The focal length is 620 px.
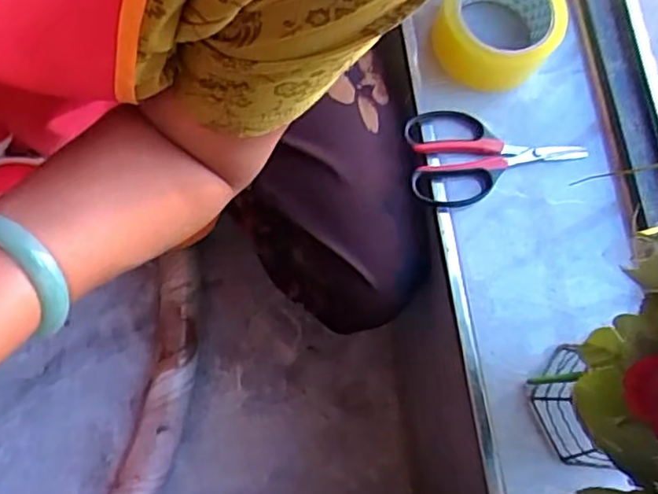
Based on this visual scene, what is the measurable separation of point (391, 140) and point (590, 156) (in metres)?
0.17

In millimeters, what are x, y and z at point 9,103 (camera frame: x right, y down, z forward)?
(-217, -98, 418)

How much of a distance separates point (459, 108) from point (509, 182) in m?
0.08

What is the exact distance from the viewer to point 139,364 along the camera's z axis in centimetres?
71.5

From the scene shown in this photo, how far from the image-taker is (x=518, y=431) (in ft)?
1.60

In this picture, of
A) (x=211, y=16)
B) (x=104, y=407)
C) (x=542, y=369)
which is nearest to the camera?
(x=211, y=16)

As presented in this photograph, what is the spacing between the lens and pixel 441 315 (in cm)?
53.4

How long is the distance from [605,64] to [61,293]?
48.9 cm

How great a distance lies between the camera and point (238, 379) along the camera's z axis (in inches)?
28.73

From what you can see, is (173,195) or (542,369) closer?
(173,195)

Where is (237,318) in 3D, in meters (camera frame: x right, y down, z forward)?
(-0.111, 0.086, 0.748)

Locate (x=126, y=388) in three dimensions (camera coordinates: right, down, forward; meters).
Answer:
(-0.232, 0.162, 0.707)

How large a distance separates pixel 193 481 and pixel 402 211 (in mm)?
400

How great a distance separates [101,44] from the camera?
9.52 inches

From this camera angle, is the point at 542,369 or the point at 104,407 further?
the point at 104,407

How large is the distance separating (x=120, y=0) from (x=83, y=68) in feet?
0.14

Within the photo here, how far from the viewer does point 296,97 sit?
0.29 metres

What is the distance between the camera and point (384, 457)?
79.4cm

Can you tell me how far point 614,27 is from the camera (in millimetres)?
554

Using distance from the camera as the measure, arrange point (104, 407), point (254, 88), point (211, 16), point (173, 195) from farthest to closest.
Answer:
point (104, 407)
point (173, 195)
point (254, 88)
point (211, 16)

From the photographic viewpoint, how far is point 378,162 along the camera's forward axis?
0.52 metres

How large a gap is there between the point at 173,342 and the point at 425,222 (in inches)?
12.78
